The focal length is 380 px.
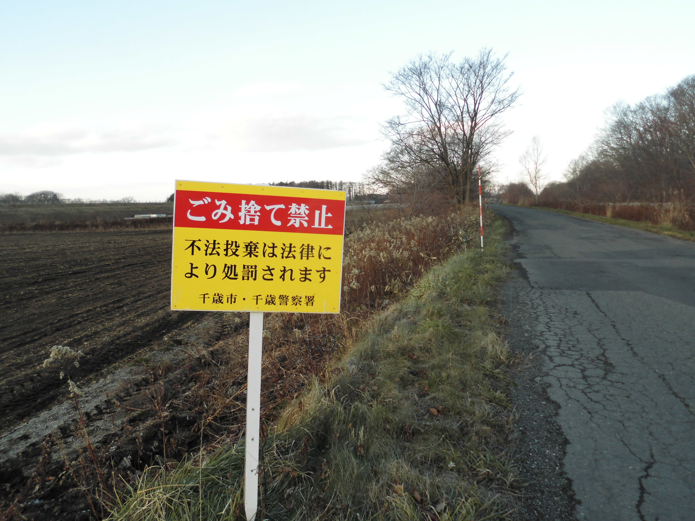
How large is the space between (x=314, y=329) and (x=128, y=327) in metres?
3.41

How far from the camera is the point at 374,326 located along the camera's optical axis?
471cm

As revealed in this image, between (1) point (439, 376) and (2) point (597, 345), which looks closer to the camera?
(1) point (439, 376)

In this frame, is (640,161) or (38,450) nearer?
(38,450)

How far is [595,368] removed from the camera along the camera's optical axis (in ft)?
12.0

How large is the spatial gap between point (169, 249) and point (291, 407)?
16.9m

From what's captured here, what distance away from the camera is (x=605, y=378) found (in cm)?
345

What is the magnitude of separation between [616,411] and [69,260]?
15.9 metres

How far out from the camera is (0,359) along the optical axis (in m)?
5.02

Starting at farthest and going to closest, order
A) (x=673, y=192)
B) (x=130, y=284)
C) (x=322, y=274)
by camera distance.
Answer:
(x=673, y=192) > (x=130, y=284) > (x=322, y=274)

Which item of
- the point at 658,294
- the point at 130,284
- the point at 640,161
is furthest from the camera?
the point at 640,161

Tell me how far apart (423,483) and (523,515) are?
528mm

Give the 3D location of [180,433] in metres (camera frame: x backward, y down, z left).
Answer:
(-3.30, 1.50, 1.46)

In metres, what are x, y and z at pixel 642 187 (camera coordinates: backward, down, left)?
(-26.22, -5.04, -20.41)

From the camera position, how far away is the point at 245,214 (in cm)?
202

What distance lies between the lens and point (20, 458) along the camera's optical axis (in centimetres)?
300

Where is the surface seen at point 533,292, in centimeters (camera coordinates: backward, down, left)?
(-655, 55, -322)

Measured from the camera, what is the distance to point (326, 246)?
215 centimetres

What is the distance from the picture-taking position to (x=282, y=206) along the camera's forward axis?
2.07 metres

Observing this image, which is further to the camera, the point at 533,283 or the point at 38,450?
the point at 533,283

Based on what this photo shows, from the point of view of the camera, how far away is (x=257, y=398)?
2.05 metres

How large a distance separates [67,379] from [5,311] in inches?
166

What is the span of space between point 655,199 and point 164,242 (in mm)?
27914
